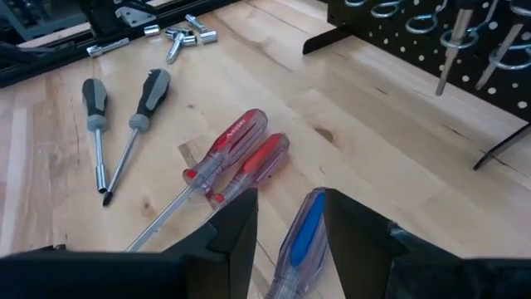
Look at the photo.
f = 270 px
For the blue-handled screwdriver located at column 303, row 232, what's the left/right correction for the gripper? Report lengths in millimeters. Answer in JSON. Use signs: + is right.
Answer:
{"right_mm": 15}
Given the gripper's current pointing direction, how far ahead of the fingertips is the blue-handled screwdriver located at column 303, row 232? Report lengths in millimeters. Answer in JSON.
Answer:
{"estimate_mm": 57}
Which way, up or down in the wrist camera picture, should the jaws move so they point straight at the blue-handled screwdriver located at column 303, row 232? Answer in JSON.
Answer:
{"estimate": "down"}
